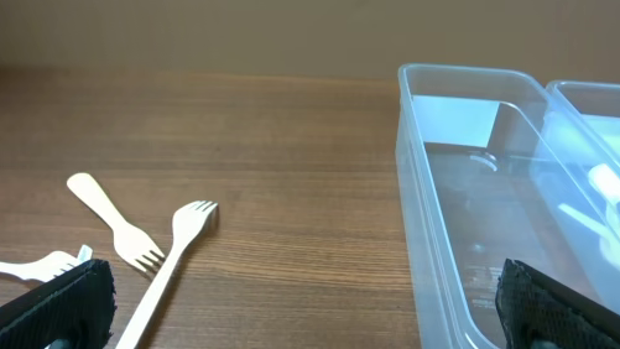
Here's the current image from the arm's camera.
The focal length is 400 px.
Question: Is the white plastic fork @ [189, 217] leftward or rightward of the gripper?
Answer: left

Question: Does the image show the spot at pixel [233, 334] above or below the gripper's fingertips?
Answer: below

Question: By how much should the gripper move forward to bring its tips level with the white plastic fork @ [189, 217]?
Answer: about 0.199m

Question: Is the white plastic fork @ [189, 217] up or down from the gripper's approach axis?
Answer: down

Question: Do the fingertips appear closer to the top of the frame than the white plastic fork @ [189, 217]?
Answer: no

